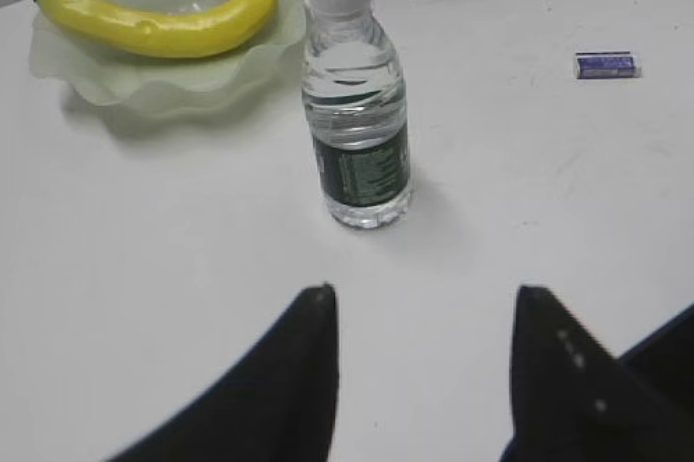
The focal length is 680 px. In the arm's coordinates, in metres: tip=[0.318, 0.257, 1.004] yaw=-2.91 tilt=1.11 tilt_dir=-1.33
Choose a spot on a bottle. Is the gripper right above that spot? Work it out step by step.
Bottle: at (353, 80)
Where the gripper would land: below the image
Gap right in the image ≈ -0.036 m
Gap up in the image ≈ 0.211 m
Image right, in the arm's axes = (cos(yaw), sin(yaw)) = (cos(-2.91), sin(-2.91)) = (-0.973, -0.230)
Image up, in the arm's axes = (-sin(yaw), cos(yaw)) = (0.230, -0.973)
Move = gap right · image right + gap up · image up = -0.036 · (-0.973, -0.230) + 0.211 · (0.230, -0.973) = (0.084, -0.197) m
Goal = tip + move = (0.318, 0.257) + (0.084, -0.197) = (0.402, 0.060) m
Length of the move = √(0.084² + (-0.197)²) = 0.214 m
Lined up (within 0.02 m)? 0.214 ≥ 0.02, so no
